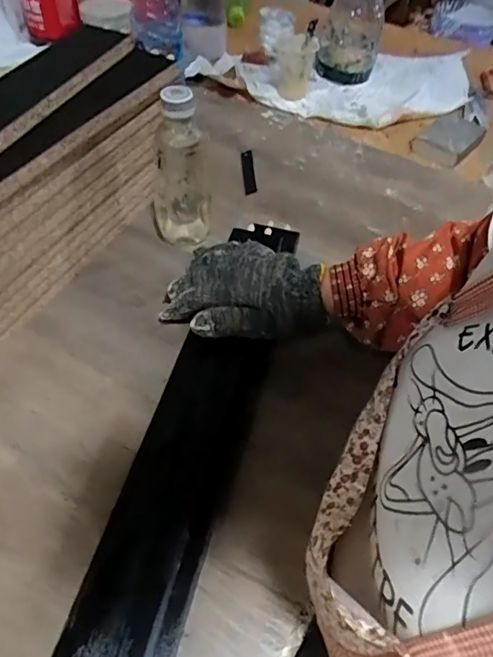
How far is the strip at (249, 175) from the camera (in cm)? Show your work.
Endpoints: (245, 150), (251, 194)
True size ≈ 6.0 cm
Apparent size = √((251 - 245)² + (194 - 150)²) = 44 px
Focal length ≈ 490 px
Distance from the camera = focal length × true size / apparent size = 490 × 6.0 / 44 = 66.8 cm
